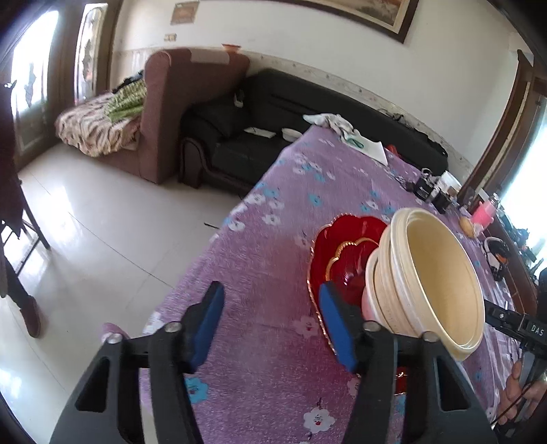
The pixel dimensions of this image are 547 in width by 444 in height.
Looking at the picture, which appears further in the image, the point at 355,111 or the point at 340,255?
the point at 355,111

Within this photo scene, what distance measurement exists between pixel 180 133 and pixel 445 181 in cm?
144.8

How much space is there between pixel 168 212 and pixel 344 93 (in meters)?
1.648

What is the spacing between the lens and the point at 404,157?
138.1 centimetres

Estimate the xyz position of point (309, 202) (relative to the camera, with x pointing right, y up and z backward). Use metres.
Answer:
(0.049, 0.027, -0.289)

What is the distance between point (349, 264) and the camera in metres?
0.179

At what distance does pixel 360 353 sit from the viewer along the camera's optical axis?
5.9 centimetres

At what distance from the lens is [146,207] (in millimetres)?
1160

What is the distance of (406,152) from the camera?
4.489ft

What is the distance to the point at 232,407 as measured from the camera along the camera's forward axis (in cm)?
9.7

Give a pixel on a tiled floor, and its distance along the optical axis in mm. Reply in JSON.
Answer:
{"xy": [102, 222], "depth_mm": 979}

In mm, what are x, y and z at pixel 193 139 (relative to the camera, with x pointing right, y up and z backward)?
(-505, 527, -1201)

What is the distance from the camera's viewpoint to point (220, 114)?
3.804 feet

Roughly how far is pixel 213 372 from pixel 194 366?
0.075 m

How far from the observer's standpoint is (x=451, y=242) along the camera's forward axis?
16.8cm

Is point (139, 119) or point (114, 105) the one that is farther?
point (114, 105)

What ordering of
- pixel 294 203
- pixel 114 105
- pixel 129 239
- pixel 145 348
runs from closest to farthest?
pixel 145 348 < pixel 294 203 < pixel 129 239 < pixel 114 105

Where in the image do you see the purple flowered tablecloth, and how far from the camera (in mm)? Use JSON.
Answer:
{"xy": [273, 212], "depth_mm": 253}

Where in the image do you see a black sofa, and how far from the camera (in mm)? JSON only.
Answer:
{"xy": [260, 120], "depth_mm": 1462}

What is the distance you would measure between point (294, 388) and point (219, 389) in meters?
0.054
